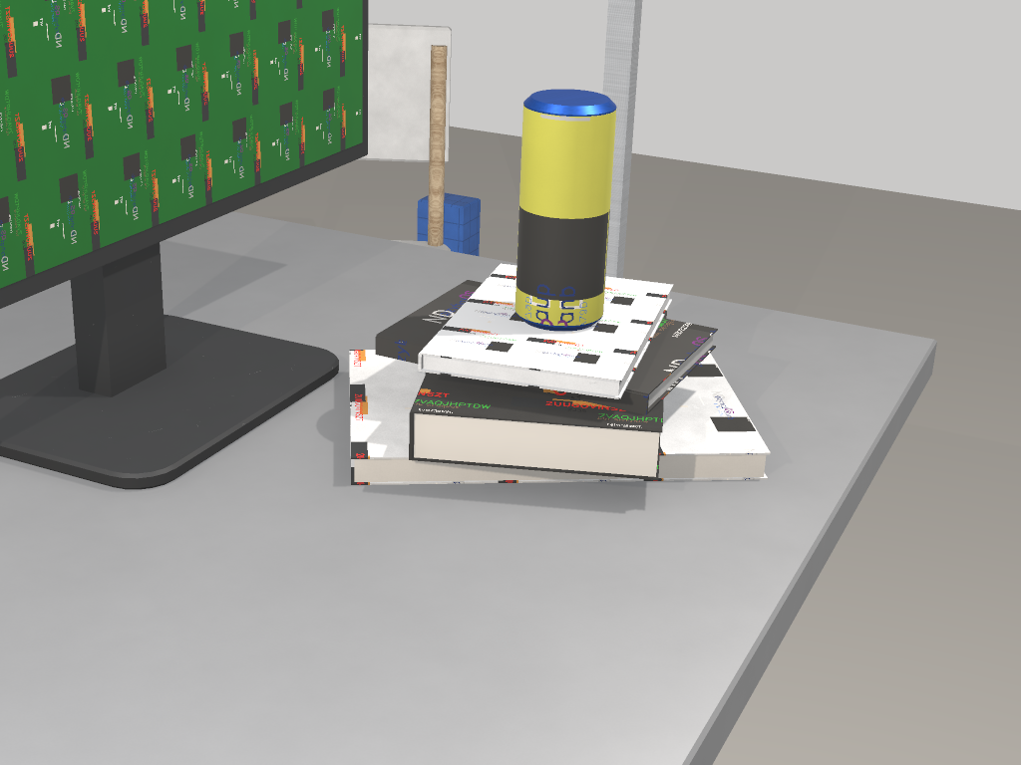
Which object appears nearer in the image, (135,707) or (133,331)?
(135,707)

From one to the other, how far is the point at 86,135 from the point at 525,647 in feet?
1.26

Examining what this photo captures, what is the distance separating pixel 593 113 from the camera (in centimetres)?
84.3

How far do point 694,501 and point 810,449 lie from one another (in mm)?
108

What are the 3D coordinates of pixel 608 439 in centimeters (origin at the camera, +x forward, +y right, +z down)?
(83.4, 5.4, 3.2)

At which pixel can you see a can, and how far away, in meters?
(564, 208), 0.861 meters

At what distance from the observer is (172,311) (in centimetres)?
110.2

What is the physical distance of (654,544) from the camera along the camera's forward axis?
0.81 metres

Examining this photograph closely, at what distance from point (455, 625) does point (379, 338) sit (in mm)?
238

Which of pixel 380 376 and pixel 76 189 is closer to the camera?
pixel 76 189

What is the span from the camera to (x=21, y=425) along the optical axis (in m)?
0.89

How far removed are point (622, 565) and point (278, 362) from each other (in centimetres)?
31.6

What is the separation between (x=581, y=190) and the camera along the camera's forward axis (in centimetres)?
85.8

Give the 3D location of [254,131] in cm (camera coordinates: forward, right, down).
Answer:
(99.9, -16.8, -16.5)

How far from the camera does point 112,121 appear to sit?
865mm

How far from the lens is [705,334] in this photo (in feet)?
3.05

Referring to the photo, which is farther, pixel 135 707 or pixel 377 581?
pixel 377 581

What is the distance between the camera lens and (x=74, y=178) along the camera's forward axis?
2.775 feet
